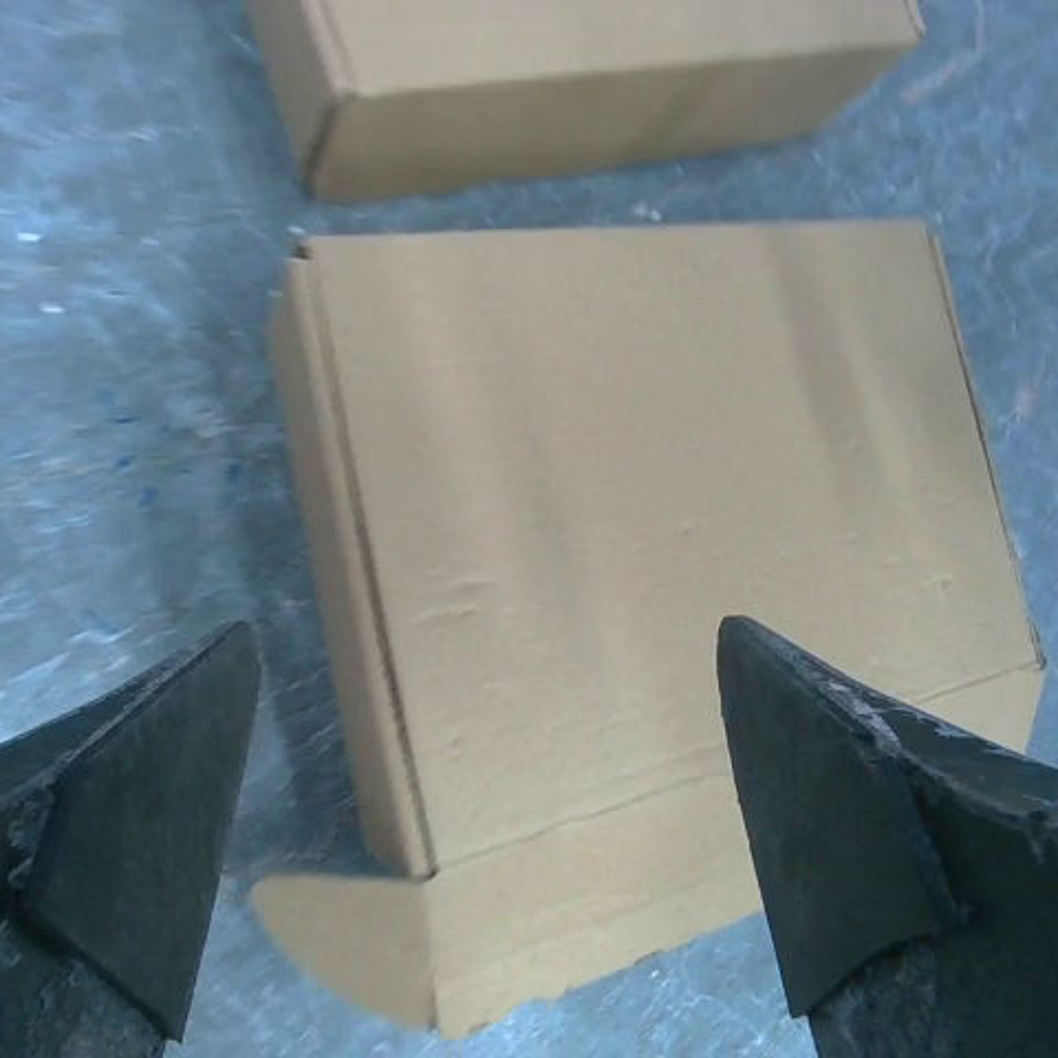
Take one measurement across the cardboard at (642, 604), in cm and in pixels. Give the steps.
Real size ≈ 22.8 cm
Edges: (632, 231), (652, 951)
Size in pixels = √((652 − 632)² + (951 − 231)²) = 720 px
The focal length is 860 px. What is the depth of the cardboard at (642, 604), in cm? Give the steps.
Distance = focal length × real size / size in pixels = 860 × 22.8 / 720 = 27.2 cm
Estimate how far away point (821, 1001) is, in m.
0.10
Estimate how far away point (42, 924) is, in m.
0.08
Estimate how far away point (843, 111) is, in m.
0.42
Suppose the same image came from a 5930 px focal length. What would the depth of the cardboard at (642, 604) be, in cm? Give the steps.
Distance = focal length × real size / size in pixels = 5930 × 22.8 / 720 = 187.8 cm
